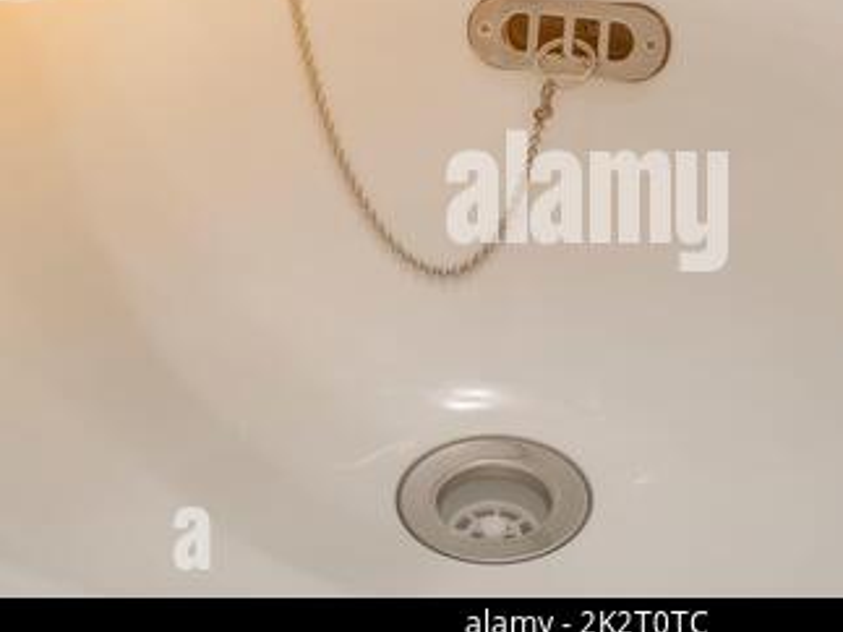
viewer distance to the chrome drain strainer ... 88.5 cm
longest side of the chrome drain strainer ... 7.8 cm
